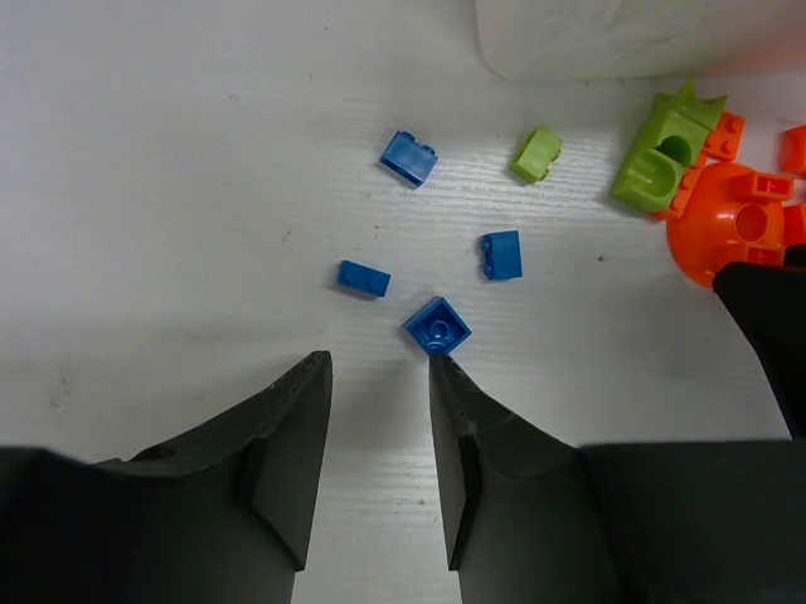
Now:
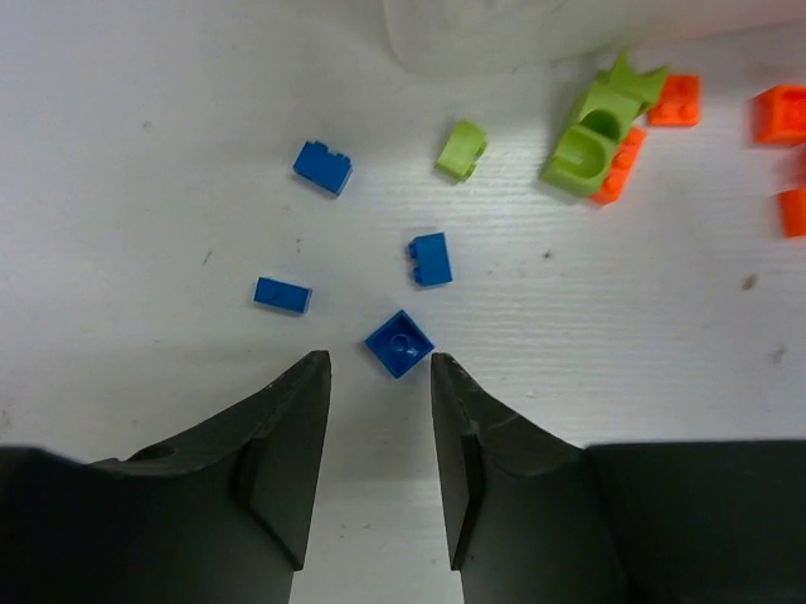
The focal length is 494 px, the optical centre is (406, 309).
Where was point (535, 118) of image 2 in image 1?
[602, 132]
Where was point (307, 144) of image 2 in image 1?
[397, 133]
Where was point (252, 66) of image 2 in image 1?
[343, 50]
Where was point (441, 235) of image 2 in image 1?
[515, 234]
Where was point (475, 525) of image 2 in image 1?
on the gripper
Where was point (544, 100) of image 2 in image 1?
[611, 114]
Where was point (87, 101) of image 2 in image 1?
[172, 66]
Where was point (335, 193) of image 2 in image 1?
[416, 183]
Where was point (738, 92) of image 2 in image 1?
[771, 124]
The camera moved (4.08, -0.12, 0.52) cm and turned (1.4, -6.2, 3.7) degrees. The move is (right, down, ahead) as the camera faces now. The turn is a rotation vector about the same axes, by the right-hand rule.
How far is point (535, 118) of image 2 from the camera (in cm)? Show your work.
Match in image 1: (602, 132)
Lens distortion: small
Corrected for the turn = (602, 132) rotated by (-1.4, 6.2, -3.7) degrees = (653, 123)
Disparity in x = 653 - 535 = 118 px
Pixels from centre = 653 - 406 = 247 px
Depth = (focal length * move right - pixels from centre * move ahead) / disparity = (494 * 4.08 - 247 * 0.52) / 118 = (2015.52 - 128.44) / 118 = 1887.08 / 118 = 16.0 cm
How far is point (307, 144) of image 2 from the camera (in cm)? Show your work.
Match in image 1: (397, 133)
Lens distortion: small
Corrected for the turn = (397, 133) rotated by (-1.4, 6.2, -3.7) degrees = (439, 145)
Disparity in x = 439 - 307 = 132 px
Pixels from centre = 439 - 406 = 33 px
Depth = (focal length * move right - pixels from centre * move ahead) / disparity = (494 * 4.08 - 33 * 0.52) / 132 = (2015.52 - 17.16) / 132 = 1998.36 / 132 = 15.1 cm
